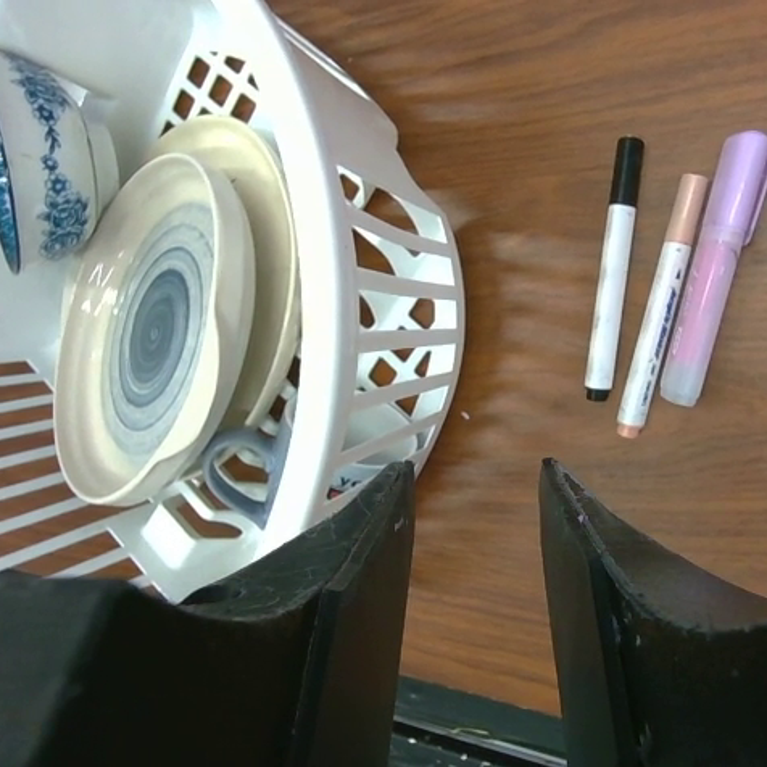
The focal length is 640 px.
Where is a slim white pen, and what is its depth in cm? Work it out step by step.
Position in the image: (663, 305)
Edge pixels: (626, 438), (697, 176)
Apparent size = √((697 − 626)² + (438 − 176)²) = 271 px
Real size ≈ 12.1 cm
Depth = focal length × real size / apparent size = 640 × 12.1 / 271 = 28.6 cm
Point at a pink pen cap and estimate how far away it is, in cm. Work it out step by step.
Position in the image: (745, 165)
Edge pixels: (676, 401), (756, 131)
Apparent size = √((756 − 676)² + (401 − 131)²) = 282 px
Real size ≈ 11.6 cm
Depth = focal length × real size / apparent size = 640 × 11.6 / 282 = 26.3 cm
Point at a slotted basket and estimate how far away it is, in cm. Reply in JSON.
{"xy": [168, 63], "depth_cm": 38.1}
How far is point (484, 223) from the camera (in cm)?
32.7
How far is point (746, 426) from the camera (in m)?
0.288
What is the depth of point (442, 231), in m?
0.304
